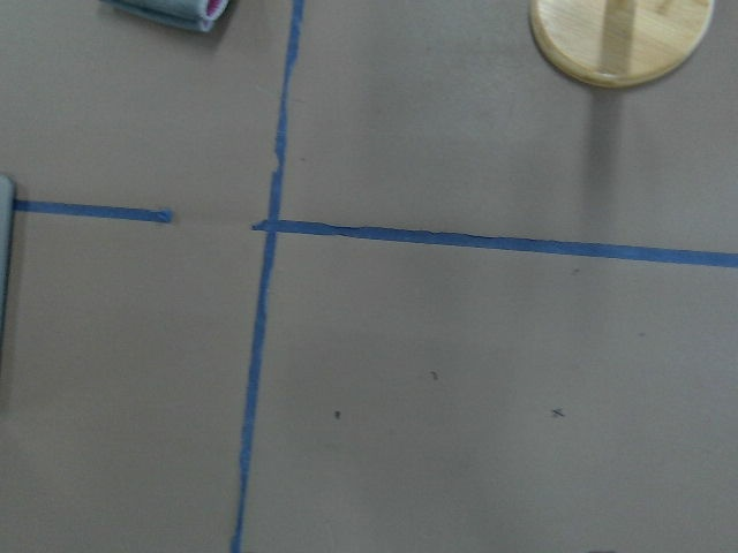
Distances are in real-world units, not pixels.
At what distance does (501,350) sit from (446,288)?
0.207 ft

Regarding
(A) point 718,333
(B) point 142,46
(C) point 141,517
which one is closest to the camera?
(A) point 718,333

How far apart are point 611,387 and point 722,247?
0.132m

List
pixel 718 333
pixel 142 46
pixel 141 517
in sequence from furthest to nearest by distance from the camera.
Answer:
pixel 142 46
pixel 141 517
pixel 718 333

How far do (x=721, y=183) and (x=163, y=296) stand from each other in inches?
17.76

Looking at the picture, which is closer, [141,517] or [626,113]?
[626,113]

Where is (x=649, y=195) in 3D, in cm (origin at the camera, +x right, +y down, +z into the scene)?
(21.2, -6.0, 40.4)

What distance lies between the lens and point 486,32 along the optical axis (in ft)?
1.428

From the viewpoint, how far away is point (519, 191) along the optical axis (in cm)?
41.9

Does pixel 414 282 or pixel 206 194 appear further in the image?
pixel 206 194

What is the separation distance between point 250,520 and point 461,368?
20.8cm

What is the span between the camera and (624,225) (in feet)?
1.327

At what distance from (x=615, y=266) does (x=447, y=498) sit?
21.6cm

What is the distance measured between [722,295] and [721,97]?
0.151 meters

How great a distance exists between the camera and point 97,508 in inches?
17.54

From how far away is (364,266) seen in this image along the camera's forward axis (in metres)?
0.432

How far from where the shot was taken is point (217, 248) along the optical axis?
1.482 ft

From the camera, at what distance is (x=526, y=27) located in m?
0.431

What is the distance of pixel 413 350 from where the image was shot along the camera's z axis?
16.49 inches

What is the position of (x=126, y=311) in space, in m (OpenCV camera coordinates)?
(-0.210, 0.032, 0.459)

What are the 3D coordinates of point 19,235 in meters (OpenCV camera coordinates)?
(-0.318, -0.035, 0.481)

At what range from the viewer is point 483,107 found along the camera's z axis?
0.429 meters

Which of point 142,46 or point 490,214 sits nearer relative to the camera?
point 490,214
